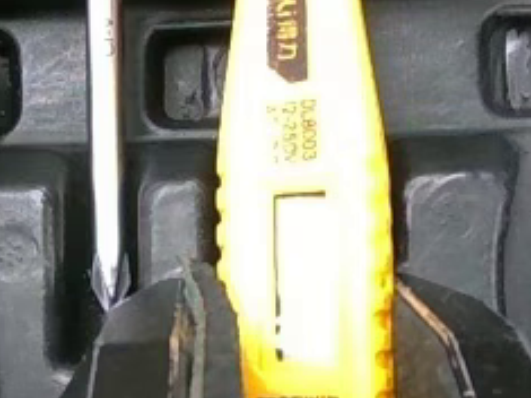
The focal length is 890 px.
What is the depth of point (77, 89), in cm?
11.6
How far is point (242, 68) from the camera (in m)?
0.099
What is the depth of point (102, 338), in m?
0.079
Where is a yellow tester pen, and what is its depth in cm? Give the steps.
Location: (303, 234)
Edge pixels: (221, 239), (390, 231)
Size in the image = √((390 - 221)² + (239 - 231)²) = 169 px
Actual size ≈ 1.8 cm
Depth = focal length × actual size / size in the image = 890 × 1.8 / 169 = 9.5 cm
